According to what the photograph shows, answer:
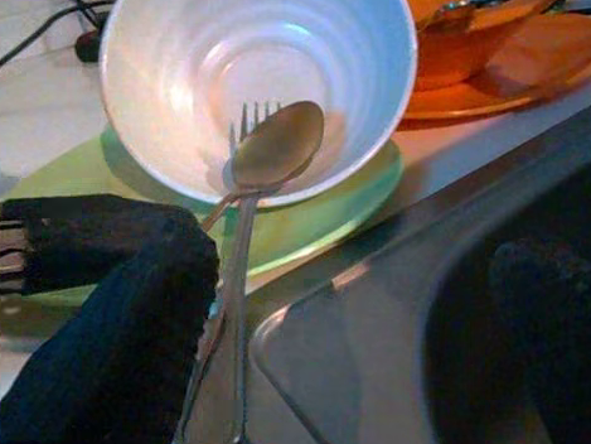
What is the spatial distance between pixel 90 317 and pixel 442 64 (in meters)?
0.300

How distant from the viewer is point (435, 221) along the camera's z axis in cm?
23.4

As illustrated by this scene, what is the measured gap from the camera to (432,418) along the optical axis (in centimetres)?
16.2

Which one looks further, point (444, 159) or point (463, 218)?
point (444, 159)

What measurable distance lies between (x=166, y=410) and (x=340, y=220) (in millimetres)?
153

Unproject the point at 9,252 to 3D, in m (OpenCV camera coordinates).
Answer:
(-0.096, 0.010, 0.175)

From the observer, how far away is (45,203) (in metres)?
0.190

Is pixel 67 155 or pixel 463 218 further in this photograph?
pixel 67 155

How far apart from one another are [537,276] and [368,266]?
13.2cm

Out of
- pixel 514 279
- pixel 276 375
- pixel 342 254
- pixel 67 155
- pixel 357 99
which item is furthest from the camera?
pixel 67 155

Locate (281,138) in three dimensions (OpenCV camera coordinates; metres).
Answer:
(-0.007, -0.042, 0.253)

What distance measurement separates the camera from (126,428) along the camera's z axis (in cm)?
6.7

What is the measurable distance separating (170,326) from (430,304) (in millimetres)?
139

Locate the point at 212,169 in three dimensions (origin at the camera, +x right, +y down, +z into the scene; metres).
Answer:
(-0.044, -0.028, 0.274)

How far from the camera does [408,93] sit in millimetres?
241

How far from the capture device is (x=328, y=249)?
0.744 feet

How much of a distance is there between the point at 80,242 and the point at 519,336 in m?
0.151

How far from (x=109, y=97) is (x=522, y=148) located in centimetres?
22.2

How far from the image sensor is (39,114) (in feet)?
1.573

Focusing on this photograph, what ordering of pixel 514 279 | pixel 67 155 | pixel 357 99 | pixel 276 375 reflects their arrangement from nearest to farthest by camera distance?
pixel 514 279
pixel 276 375
pixel 357 99
pixel 67 155

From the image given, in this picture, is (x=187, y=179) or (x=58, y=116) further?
(x=58, y=116)

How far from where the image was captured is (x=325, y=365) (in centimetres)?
17.6

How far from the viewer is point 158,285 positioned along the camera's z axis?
0.078m
